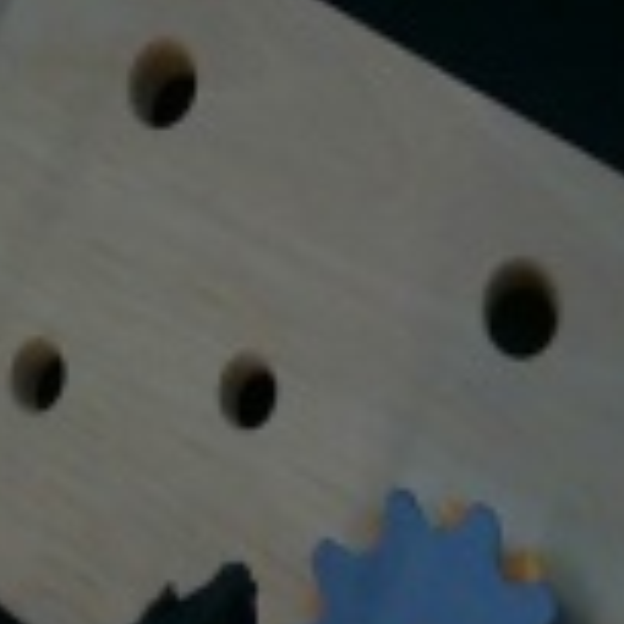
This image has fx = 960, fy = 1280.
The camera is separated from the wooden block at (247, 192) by 23 cm.
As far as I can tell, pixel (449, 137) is 22 cm from the camera.
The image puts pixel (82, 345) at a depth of 23 cm.
